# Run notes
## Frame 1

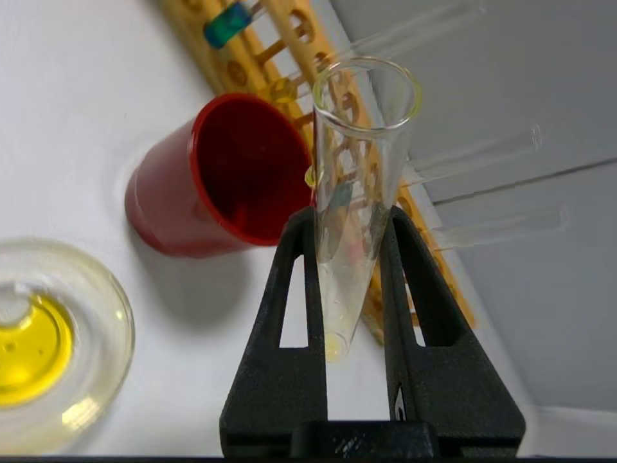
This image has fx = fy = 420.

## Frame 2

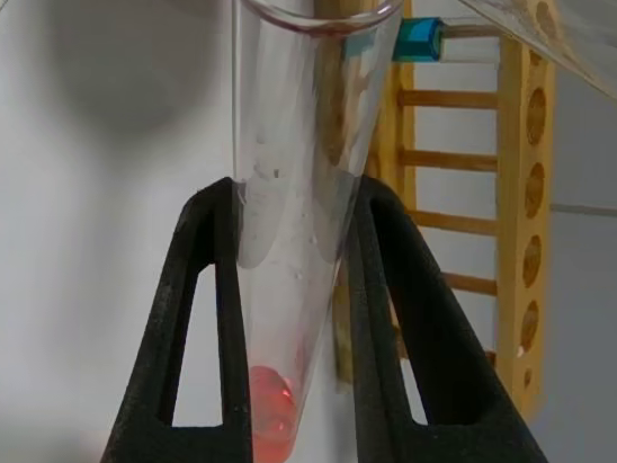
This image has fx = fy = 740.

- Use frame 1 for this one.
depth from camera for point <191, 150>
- From the lens, point <191, 150> is about 7.5 in away.
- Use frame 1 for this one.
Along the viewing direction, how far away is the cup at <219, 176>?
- The cup at <219, 176> is at a depth of 11.2 in.
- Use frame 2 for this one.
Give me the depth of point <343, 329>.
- Point <343, 329> has a depth from the camera of 14.0 in.
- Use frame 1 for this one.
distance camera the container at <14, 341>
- The z-distance from the camera to the container at <14, 341> is 8.0 in.
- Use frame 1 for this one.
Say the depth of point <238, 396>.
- From where the picture was taken, point <238, 396> is about 3.3 in away.
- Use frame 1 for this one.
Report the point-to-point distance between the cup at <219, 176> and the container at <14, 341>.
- The cup at <219, 176> and the container at <14, 341> sit about 5.8 in from each other.
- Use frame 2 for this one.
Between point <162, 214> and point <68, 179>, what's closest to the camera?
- Between point <162, 214> and point <68, 179>, the one closer to the camera is point <68, 179>.
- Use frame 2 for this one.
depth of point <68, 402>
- The camera is separated from point <68, 402> by 8.7 in.
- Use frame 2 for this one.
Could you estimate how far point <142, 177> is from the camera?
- In camera coordinates, point <142, 177> has a depth of 9.3 in.
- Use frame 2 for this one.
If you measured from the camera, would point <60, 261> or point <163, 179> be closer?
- Of point <163, 179> and point <60, 261>, the one nearer the lens is point <60, 261>.
